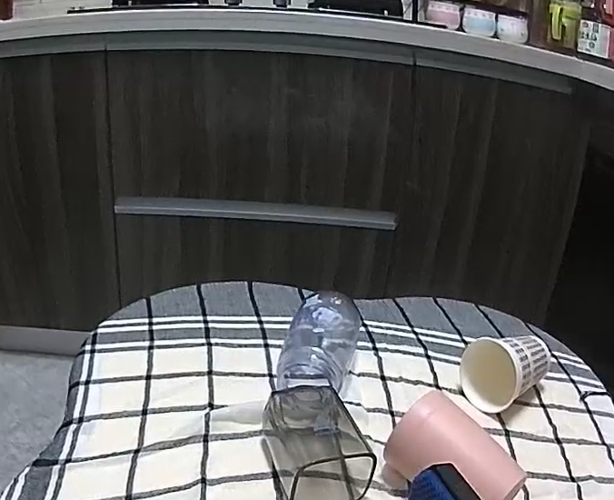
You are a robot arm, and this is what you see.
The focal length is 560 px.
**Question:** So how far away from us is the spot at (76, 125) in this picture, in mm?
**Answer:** approx. 1041 mm

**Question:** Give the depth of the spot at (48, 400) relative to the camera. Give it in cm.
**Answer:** approx. 113.9 cm

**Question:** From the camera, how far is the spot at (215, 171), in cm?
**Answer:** approx. 111.0 cm

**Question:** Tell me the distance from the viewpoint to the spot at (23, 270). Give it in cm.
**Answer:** approx. 116.2 cm

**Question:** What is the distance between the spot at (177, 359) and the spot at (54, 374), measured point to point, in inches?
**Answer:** approx. 32.9 in

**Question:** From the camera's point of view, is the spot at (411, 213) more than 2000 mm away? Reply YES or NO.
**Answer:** NO

